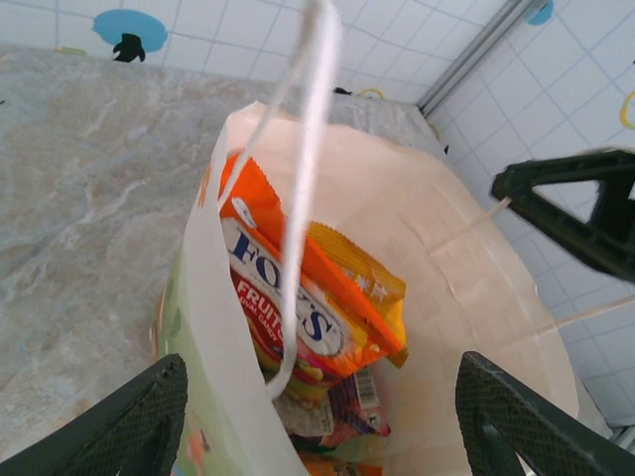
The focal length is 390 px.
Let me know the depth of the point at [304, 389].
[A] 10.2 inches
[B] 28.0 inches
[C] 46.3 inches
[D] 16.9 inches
[A]
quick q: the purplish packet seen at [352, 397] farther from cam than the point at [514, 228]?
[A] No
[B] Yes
[A]
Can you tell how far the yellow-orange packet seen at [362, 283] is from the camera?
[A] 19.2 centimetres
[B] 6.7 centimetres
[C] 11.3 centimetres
[A]
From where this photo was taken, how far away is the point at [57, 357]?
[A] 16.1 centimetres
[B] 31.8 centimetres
[B]
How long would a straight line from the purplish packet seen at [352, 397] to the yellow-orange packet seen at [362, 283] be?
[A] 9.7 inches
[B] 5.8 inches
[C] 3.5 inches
[B]
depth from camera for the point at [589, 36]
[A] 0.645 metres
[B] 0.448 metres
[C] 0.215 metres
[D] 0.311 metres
[A]
